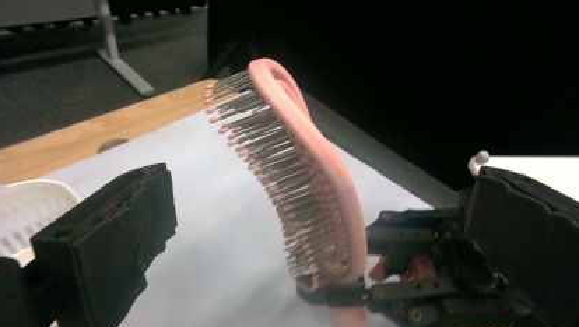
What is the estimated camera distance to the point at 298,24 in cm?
104.9

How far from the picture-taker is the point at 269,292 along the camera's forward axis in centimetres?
30.9

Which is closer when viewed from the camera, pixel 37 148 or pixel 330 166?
pixel 330 166

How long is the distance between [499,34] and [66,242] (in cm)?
81.9

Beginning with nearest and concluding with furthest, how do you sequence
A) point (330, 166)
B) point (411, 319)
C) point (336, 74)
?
point (330, 166), point (411, 319), point (336, 74)

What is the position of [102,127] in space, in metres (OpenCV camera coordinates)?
(-0.285, -0.055, 0.463)

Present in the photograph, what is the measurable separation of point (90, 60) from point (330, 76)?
142.3 centimetres

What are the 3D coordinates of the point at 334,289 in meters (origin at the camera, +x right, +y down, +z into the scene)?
(0.027, 0.074, 0.177)

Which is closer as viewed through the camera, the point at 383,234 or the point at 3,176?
the point at 383,234

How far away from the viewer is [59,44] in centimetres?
171.6

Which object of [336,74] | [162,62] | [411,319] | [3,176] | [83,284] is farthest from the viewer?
[162,62]

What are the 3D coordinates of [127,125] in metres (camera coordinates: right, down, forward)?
(-0.255, -0.061, 0.478)

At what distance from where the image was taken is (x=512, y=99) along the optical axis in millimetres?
668

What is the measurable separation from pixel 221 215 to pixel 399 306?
244 millimetres

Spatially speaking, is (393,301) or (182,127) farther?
(182,127)

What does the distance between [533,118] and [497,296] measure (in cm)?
66.3

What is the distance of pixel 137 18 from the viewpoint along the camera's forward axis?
2.126m

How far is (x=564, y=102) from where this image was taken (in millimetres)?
608

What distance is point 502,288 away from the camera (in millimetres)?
168

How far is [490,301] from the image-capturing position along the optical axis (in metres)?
0.164

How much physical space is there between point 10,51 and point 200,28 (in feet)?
3.600

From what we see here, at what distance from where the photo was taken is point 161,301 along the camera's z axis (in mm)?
284

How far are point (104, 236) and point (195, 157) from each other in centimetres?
37.7
